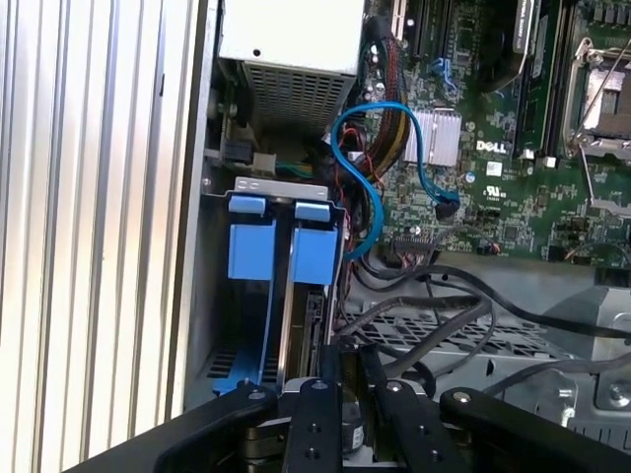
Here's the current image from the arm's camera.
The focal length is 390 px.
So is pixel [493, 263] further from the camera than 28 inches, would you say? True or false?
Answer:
False
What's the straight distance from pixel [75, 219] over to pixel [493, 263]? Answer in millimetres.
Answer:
About 365 millimetres
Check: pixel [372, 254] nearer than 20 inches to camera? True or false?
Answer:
True
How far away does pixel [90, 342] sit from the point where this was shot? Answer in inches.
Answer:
About 13.1 inches
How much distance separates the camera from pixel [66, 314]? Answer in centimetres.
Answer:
About 32.9 centimetres
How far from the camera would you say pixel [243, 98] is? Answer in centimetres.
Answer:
About 20.6 centimetres
